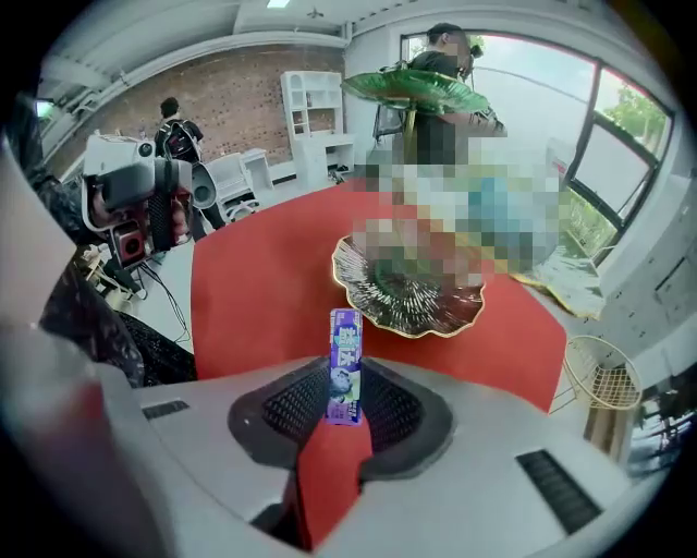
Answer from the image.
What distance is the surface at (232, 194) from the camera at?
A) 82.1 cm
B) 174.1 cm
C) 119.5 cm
B
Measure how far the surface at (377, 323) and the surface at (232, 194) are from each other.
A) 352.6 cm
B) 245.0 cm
B
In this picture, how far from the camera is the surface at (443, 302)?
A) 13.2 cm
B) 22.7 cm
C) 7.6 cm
B
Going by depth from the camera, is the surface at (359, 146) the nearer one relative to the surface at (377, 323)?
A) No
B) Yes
A
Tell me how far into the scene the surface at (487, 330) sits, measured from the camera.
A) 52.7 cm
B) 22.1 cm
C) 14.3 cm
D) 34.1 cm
B
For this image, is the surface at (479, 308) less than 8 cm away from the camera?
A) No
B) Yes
A
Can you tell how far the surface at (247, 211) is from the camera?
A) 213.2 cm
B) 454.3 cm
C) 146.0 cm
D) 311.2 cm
A
